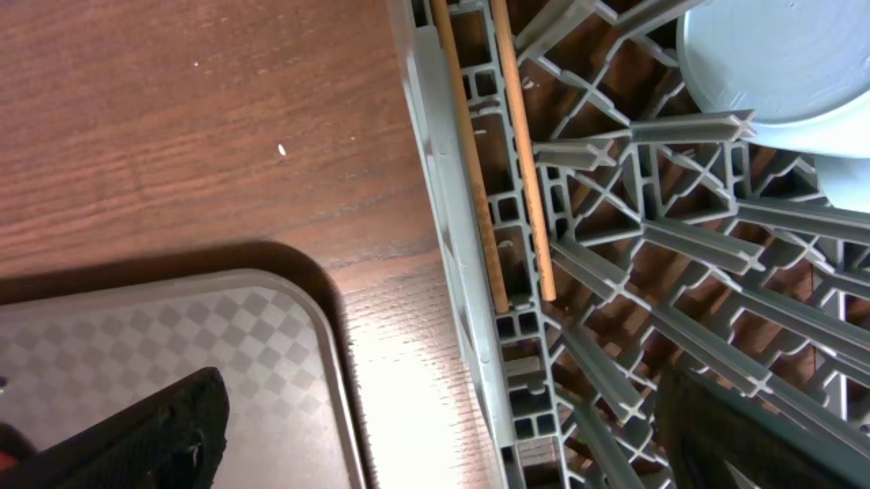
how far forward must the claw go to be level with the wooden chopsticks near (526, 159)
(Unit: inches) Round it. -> around 6 inches
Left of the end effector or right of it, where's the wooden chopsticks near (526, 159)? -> right
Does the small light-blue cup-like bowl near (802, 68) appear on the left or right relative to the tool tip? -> right
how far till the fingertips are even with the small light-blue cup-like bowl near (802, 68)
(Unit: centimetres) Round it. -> around 9 centimetres
